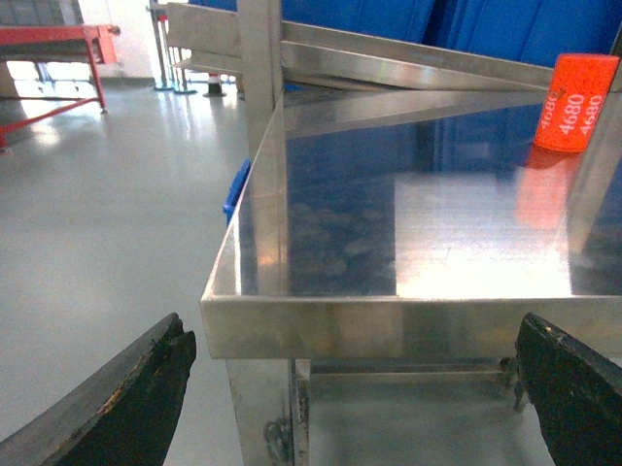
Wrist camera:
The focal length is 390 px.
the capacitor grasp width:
2 inches
